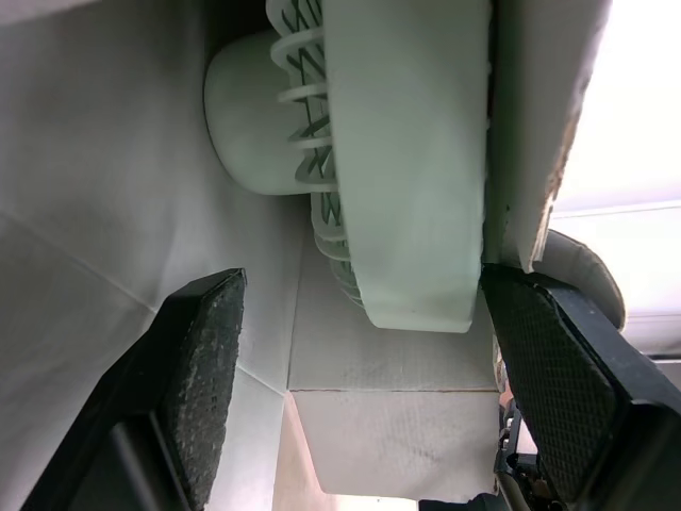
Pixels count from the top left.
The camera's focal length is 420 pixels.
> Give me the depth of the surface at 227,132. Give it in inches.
approximately 5.0in
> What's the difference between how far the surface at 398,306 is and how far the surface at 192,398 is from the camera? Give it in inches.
approximately 0.8in
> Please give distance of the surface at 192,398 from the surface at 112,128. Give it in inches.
approximately 2.5in
